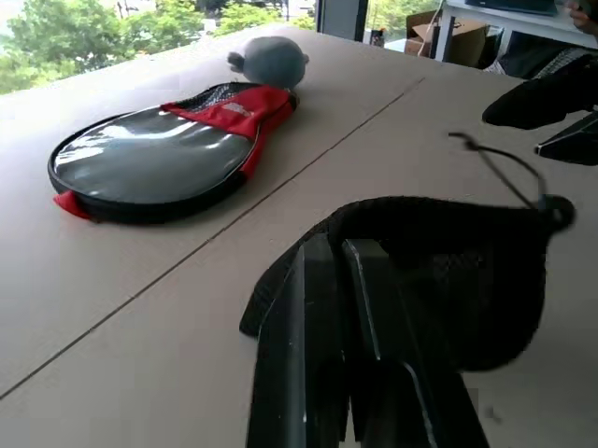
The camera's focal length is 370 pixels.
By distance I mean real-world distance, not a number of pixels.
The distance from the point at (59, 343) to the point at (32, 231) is 10.9 cm.
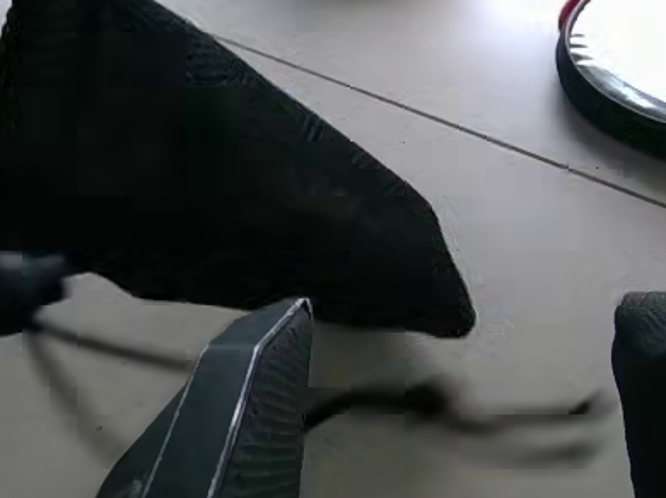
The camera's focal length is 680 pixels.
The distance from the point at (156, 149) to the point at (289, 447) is 11.5 cm.
